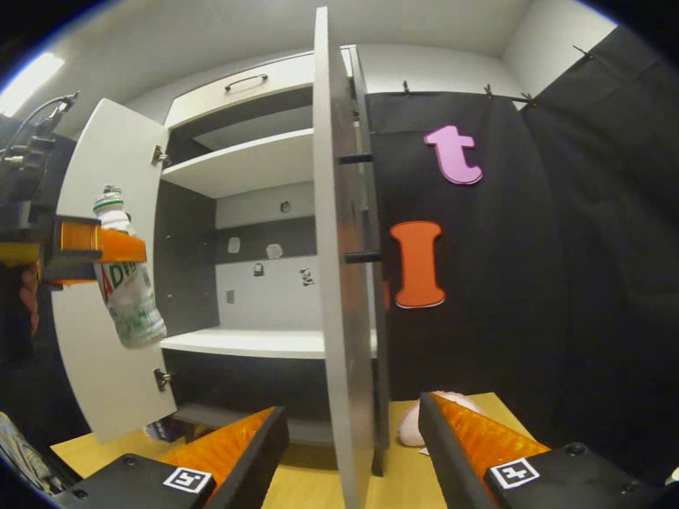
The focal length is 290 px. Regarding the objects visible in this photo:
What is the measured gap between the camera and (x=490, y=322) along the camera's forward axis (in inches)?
33.21

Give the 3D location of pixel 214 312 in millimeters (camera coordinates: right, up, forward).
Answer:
(-404, -201, 829)

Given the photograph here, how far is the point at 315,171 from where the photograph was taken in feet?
0.751

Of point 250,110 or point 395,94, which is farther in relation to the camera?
point 395,94

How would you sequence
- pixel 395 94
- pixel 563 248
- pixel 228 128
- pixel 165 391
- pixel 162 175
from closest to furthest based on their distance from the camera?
pixel 165 391, pixel 162 175, pixel 228 128, pixel 563 248, pixel 395 94

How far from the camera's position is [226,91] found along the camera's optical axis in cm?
57.7

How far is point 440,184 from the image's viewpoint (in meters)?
0.928

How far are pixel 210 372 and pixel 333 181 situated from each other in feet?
2.578

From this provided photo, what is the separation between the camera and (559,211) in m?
0.809

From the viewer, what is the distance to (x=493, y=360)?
2.717 feet

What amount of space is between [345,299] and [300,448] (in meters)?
0.622

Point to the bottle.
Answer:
[125,281]

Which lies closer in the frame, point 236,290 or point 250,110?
point 250,110

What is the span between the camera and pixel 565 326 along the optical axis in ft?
2.478

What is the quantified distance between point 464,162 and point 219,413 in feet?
3.904

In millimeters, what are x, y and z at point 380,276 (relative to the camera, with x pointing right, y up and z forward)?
(62, -38, 428)

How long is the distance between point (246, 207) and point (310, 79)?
19.30 inches

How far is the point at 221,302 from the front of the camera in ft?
2.792
